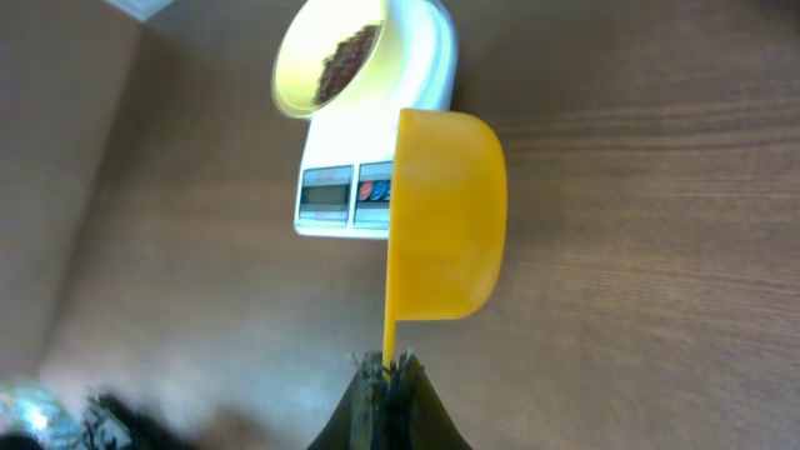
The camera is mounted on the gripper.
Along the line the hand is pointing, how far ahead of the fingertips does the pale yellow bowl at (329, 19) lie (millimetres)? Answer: 322mm
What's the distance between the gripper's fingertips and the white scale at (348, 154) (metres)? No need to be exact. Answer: 0.29m
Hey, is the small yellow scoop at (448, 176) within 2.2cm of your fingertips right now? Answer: No
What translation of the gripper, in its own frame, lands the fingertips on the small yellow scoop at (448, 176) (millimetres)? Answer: 13mm to the right, 40mm up and 25mm forward
